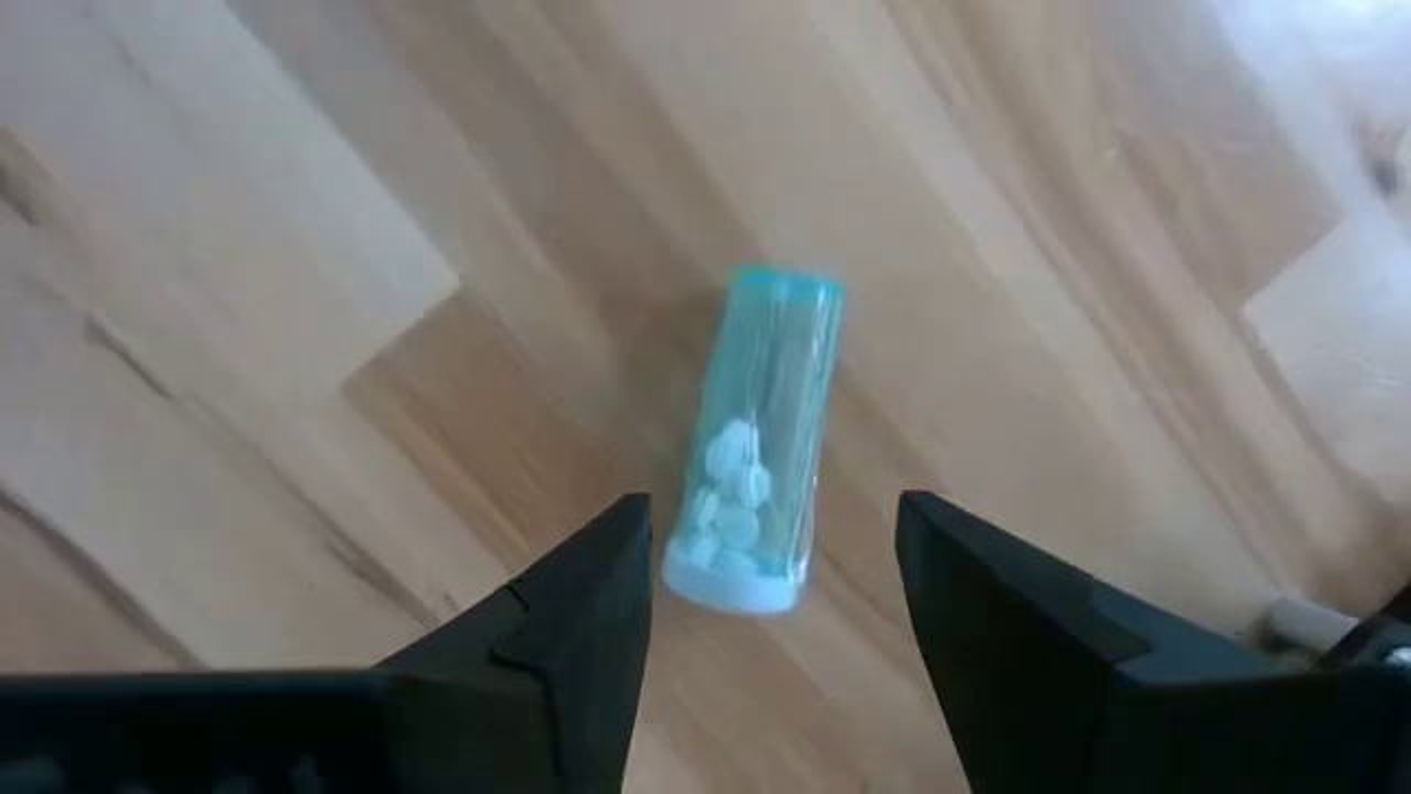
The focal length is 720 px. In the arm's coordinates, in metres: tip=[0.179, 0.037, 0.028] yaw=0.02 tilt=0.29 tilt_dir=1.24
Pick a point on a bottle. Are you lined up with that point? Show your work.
Bottle: pixel (741, 539)
Spot straight below the gripper: (756, 475)
Gap right in the image ~ -0.003 m
Gap up in the image ~ -0.013 m
Image right, in the arm's axes = (cos(yaw), sin(yaw)) = (cos(0.02), sin(0.02)) = (1.000, 0.020)
Image up, in the arm's axes = (-sin(yaw), cos(yaw)) = (-0.020, 1.000)
Move = gap right * image right + gap up * image up = -0.003 * (1.000, 0.020) + (-0.013) * (-0.020, 1.000) = (-0.003, -0.013) m
New position = tip + move = (0.179, 0.037) + (-0.003, -0.013) = (0.176, 0.024) m
Distance to move = sqrt((-0.003)**2 + (-0.013)**2) = 0.013 m
Lined up (within 0.02 m)? 0.013 < 0.02, so yes
